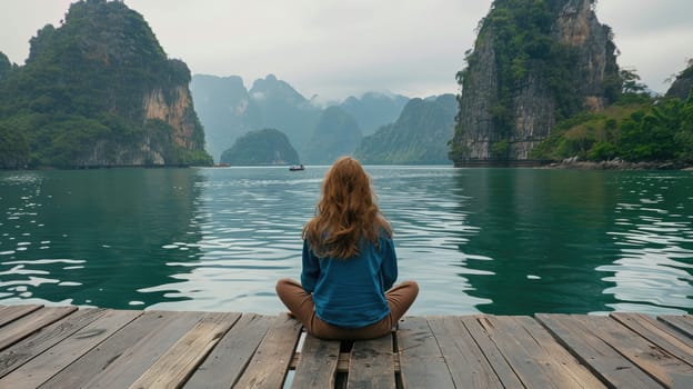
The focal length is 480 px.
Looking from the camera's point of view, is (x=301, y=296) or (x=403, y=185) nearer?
(x=301, y=296)

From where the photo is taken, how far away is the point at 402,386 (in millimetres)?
3488

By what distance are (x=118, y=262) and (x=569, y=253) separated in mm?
11298

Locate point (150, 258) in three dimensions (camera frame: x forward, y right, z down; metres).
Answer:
(12.34, -5.06, 1.65)

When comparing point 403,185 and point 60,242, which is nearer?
point 60,242

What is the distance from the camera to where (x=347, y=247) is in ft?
13.4

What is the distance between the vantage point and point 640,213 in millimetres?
19688

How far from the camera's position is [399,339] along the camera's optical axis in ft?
14.3

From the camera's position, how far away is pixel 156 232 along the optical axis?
54.4ft

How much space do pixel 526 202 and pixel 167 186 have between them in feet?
112

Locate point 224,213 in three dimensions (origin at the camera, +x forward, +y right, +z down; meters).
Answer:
(22.80, -5.80, 0.93)

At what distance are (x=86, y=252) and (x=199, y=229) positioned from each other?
4829mm

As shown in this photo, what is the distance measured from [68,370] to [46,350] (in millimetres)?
591

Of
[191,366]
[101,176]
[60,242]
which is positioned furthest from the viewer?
[101,176]

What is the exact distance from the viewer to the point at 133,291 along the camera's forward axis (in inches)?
365

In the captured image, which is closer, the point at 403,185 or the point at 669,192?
the point at 669,192

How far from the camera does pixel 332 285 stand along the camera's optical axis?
414 centimetres

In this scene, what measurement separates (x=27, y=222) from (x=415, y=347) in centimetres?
1965

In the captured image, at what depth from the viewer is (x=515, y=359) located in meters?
3.92

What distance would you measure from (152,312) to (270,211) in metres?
18.7

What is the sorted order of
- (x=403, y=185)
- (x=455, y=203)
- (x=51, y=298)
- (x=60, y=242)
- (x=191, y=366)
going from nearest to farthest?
(x=191, y=366), (x=51, y=298), (x=60, y=242), (x=455, y=203), (x=403, y=185)

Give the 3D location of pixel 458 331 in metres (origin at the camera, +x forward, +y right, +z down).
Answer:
(4.58, 1.07, 1.32)

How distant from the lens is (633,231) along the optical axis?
15.3m
